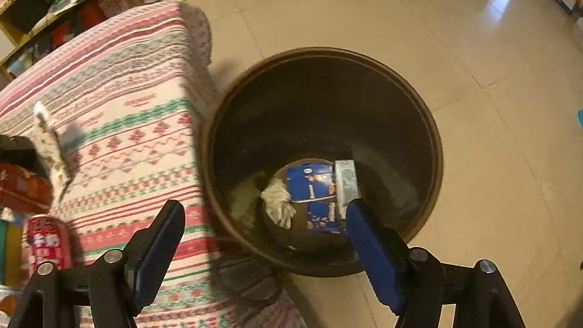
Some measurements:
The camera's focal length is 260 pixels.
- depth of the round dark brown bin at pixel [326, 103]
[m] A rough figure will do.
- 0.38 meters
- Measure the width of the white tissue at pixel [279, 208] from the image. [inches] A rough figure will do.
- 2 inches
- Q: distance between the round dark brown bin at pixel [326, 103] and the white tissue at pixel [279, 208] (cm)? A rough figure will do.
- 21 centimeters
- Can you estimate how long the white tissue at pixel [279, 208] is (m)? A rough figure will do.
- 0.09 meters
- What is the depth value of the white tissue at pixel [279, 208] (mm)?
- 466 millimeters
